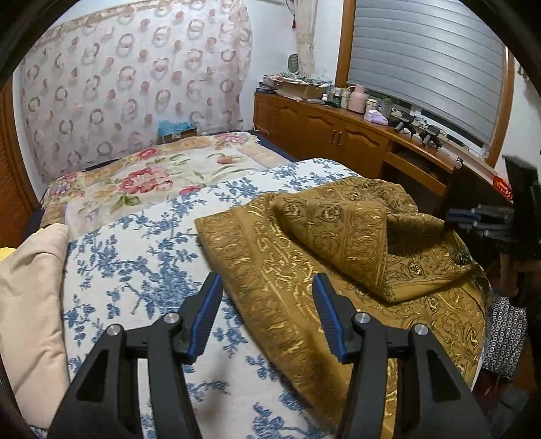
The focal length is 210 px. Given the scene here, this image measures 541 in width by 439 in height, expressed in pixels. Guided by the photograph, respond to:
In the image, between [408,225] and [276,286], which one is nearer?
[276,286]

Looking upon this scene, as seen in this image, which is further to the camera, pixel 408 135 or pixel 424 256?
pixel 408 135

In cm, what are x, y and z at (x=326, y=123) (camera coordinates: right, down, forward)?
(42.5, -74.7, 136.2)

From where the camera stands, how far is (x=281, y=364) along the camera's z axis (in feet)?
0.409

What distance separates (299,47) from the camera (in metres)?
1.485

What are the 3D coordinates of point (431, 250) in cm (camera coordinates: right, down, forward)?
(21.2, 3.3, 21.0)

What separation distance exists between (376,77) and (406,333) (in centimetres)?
193.1

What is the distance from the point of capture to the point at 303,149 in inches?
65.64

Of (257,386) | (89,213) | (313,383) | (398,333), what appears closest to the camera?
(398,333)

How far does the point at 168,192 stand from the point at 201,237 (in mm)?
660

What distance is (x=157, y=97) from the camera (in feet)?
4.518

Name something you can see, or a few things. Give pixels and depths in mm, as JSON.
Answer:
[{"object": "mustard-gold patterned cloth", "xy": [338, 257], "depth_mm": 186}, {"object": "blue-floral bedspread", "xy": [142, 243], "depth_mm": 224}]

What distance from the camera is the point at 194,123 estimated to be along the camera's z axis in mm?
1713

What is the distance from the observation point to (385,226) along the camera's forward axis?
6.85 inches

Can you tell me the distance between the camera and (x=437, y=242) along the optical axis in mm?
210

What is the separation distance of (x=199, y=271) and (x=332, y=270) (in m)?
0.135

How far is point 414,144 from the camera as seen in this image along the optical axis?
37.40 inches

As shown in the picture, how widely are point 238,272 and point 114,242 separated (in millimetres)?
182
